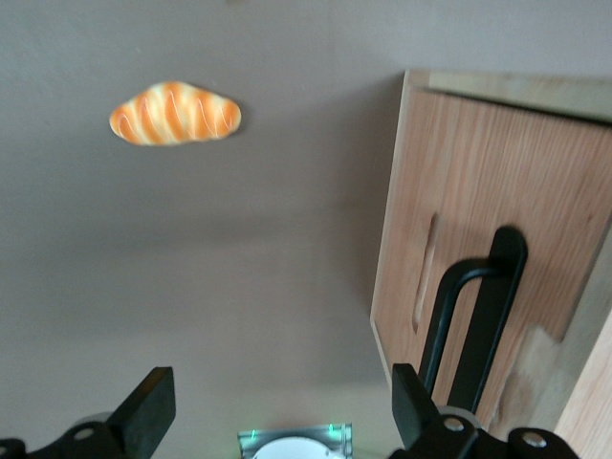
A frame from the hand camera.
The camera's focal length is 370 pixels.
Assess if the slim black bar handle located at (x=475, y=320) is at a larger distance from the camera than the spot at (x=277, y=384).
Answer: no
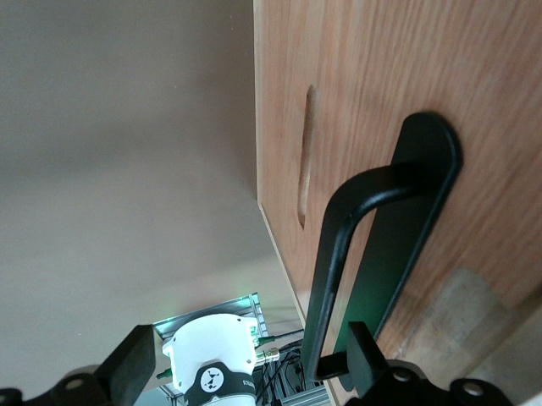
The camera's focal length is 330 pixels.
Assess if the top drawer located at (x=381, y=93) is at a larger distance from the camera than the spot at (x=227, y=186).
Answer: no
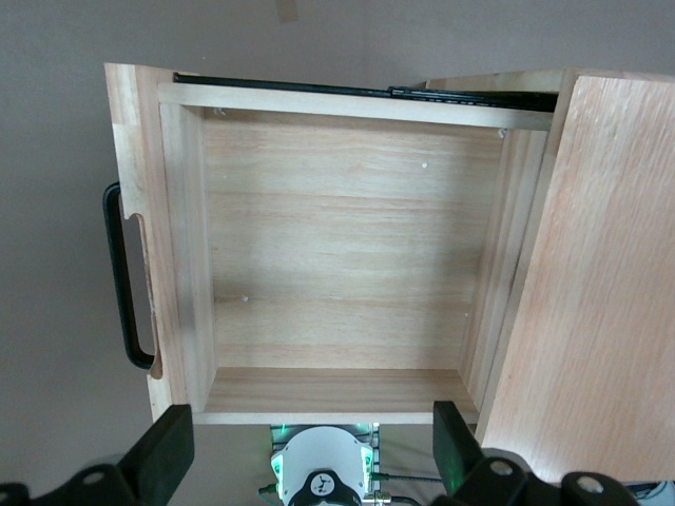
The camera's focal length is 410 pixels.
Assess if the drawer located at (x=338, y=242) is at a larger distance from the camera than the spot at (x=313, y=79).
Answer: no
